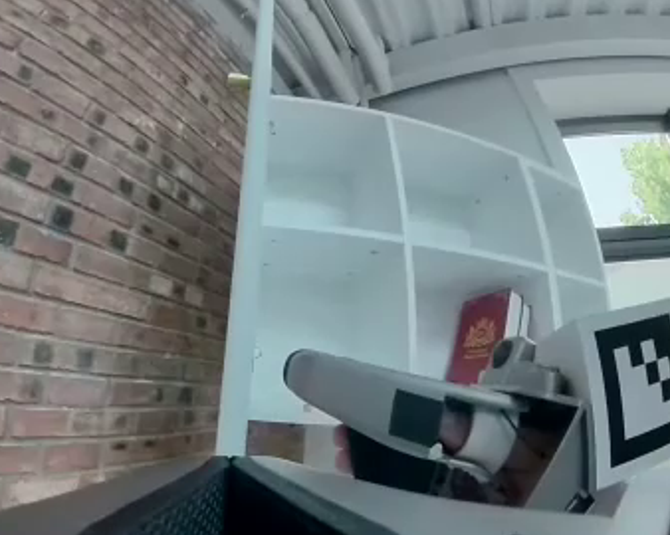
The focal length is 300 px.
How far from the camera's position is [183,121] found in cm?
69.4

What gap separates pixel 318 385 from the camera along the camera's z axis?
141mm

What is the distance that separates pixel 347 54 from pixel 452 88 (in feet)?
1.801

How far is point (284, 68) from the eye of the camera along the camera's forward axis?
1.188 meters

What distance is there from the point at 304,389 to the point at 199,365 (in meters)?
0.595

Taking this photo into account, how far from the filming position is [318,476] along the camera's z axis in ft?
0.280

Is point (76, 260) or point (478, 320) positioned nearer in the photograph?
point (76, 260)

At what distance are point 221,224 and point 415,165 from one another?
55.5cm

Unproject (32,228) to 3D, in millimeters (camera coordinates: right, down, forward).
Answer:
(-456, -80, 312)

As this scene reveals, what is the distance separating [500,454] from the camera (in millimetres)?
118

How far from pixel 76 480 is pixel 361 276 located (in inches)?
28.37

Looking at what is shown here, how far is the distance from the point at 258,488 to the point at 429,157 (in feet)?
2.823

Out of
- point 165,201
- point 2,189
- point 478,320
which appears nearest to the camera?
point 2,189

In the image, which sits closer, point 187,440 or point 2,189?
point 2,189

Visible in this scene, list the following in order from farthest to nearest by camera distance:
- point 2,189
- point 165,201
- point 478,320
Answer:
point 478,320 > point 165,201 > point 2,189

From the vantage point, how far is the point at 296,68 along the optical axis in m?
1.159

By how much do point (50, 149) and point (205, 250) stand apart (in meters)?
0.423

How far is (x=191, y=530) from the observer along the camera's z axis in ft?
0.198

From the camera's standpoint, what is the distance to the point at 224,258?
78.1 centimetres

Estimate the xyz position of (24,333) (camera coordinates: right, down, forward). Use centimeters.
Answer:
(-44.7, 8.8, 27.7)

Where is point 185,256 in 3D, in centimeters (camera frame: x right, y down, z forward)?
(-34.3, -3.2, 63.7)

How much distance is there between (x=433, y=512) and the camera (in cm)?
6.6
